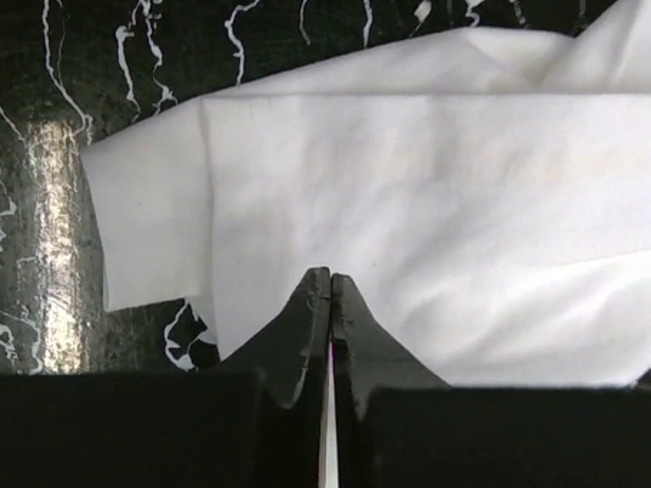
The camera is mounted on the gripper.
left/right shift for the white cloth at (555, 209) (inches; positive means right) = +2.9
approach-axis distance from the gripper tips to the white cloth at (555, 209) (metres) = 0.039
